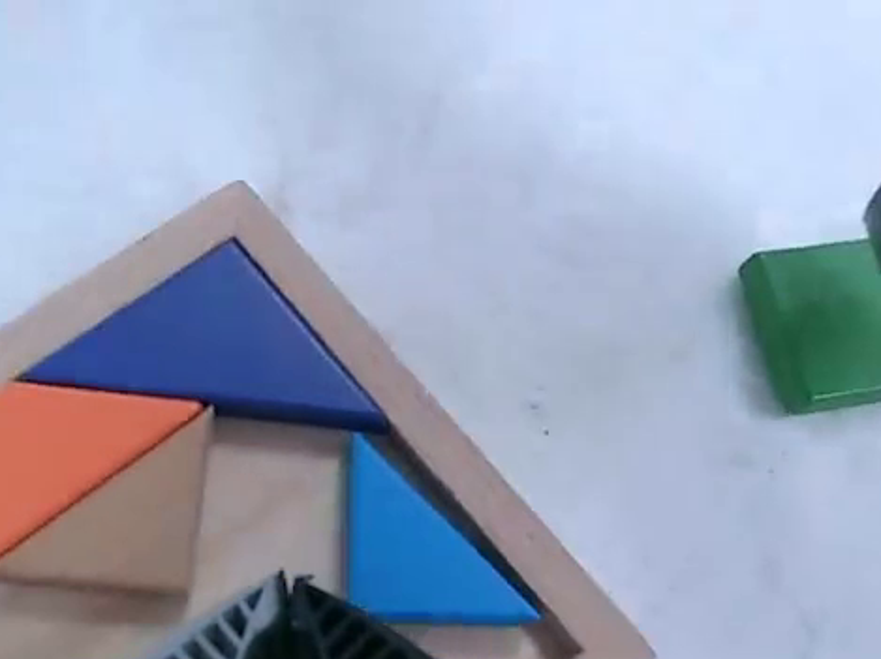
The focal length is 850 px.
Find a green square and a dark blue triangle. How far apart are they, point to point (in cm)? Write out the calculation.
Green square: pixel (846, 329), depth: about 17.4 cm
Dark blue triangle: pixel (215, 337), depth: about 15.6 cm
Offset in the image plane: about 12.6 cm
Depth offset = 17.4 - 15.6 = 1.8 cm
Total distance = sqrt(offset in the image plane^2 + depth offset^2) = sqrt(12.6^2 + 1.8^2) = 12.7 cm
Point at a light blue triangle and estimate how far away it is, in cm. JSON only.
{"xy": [416, 571], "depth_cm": 14.8}
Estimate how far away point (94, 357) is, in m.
0.152
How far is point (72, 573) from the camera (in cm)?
14.5
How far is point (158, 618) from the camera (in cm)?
14.8
